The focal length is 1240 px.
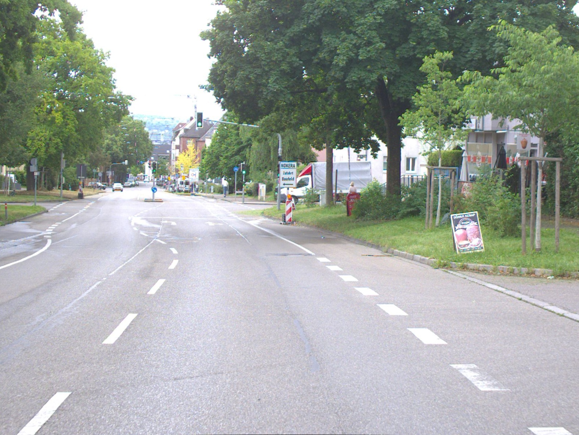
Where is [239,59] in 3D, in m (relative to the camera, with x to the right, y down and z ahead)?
(-1.74, -5.41, 42.85)

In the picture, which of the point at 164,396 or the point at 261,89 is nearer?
the point at 164,396

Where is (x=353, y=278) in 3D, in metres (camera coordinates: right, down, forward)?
(1.13, 1.08, 22.12)

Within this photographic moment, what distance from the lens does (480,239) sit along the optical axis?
25.4 m

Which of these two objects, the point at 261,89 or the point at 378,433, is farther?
the point at 261,89

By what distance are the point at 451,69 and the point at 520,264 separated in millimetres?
20837

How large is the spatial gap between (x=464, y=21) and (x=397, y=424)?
38137 millimetres

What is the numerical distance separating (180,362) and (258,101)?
40.0m

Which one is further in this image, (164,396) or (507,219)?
(507,219)

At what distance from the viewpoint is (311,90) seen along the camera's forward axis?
165 feet

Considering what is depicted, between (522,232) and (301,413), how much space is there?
823 inches

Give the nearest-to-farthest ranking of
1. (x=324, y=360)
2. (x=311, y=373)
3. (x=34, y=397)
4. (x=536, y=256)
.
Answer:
(x=34, y=397), (x=311, y=373), (x=324, y=360), (x=536, y=256)

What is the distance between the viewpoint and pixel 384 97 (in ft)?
163

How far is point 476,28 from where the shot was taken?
42.9m

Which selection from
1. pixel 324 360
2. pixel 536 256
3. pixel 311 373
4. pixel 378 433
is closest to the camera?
pixel 378 433

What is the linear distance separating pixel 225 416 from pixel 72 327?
5829mm

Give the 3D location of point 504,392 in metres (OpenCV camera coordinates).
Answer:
(1.70, 1.37, 9.77)

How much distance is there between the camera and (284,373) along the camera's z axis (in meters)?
10.8

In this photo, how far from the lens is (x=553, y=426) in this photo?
8313mm

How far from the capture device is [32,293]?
1828 centimetres

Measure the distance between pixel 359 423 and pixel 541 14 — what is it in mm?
35113

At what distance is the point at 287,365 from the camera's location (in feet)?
36.7

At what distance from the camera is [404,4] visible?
134ft
